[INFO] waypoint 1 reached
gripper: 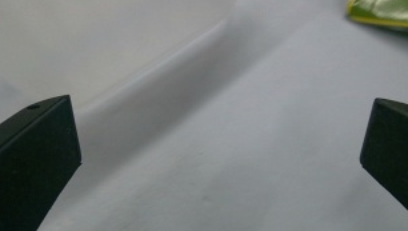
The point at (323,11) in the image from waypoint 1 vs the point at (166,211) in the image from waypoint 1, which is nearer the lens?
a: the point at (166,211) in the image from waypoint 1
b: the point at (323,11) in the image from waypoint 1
a
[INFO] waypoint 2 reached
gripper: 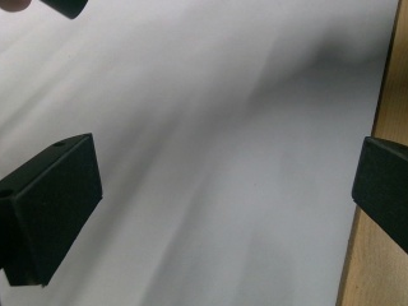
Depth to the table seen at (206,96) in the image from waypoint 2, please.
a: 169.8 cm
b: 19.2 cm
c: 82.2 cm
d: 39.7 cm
b
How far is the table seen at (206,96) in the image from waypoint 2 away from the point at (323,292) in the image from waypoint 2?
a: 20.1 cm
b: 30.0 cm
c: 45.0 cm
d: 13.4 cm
d
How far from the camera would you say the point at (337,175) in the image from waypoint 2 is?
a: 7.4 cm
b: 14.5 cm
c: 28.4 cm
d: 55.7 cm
b
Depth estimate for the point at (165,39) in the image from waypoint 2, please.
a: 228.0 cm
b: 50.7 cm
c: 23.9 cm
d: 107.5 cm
c
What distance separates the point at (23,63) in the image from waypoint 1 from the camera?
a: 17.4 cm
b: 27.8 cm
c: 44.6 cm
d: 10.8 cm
d
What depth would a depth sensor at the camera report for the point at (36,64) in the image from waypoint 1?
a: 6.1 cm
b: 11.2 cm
b
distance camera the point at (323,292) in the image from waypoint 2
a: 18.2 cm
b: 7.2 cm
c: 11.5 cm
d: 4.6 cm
c
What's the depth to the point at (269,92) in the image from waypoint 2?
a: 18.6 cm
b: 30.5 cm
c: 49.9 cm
a
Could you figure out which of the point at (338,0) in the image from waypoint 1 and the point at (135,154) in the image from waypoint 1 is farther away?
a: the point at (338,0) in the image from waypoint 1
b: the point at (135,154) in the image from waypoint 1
a
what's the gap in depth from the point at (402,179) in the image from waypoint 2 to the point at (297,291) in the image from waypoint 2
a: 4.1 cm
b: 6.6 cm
a
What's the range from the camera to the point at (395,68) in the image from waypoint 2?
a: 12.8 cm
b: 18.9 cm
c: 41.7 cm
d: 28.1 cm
b
